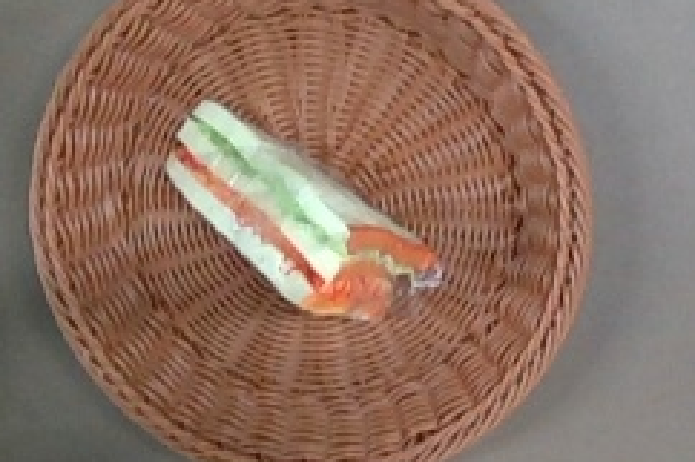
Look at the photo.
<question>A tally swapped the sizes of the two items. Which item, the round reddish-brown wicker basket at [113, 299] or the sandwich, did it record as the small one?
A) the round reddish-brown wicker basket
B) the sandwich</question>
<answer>A</answer>
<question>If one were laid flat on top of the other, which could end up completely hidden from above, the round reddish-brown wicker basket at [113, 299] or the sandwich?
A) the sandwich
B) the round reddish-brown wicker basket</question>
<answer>A</answer>
